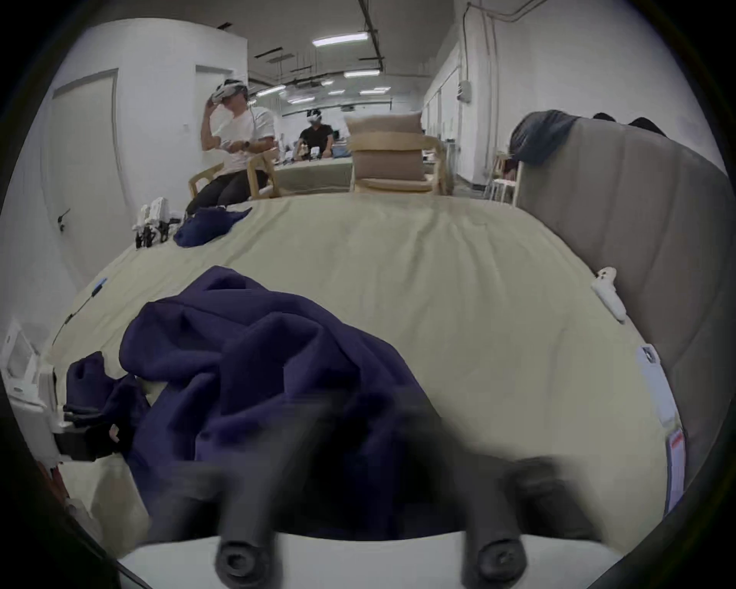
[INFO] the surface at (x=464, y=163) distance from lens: 3.06 metres
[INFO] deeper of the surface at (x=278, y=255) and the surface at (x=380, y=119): the surface at (x=380, y=119)
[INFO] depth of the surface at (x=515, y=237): 0.44 metres
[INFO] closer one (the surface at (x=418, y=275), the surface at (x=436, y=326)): the surface at (x=436, y=326)
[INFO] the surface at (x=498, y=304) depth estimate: 0.26 metres
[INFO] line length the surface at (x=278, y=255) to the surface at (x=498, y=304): 0.38 metres
